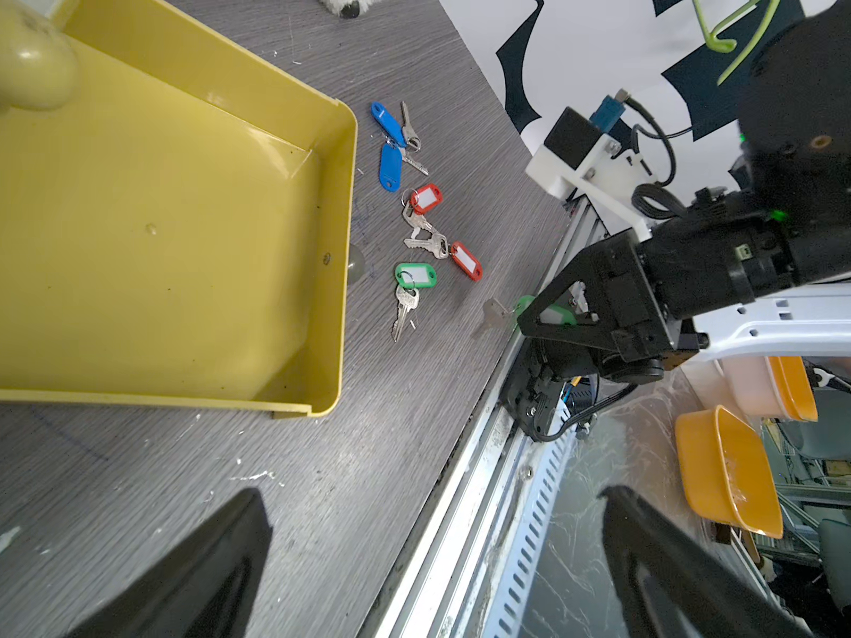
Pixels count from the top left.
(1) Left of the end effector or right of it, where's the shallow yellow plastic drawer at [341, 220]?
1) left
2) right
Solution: 1)
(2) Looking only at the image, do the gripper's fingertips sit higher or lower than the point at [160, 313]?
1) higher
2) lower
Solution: 2)
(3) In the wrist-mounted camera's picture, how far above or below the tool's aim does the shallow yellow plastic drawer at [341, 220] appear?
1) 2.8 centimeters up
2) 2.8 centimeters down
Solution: 1)
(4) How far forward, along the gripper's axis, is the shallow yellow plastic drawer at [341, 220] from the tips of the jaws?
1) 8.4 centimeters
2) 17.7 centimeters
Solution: 2)
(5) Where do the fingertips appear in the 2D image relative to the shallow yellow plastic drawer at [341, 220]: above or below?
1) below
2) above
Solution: 1)
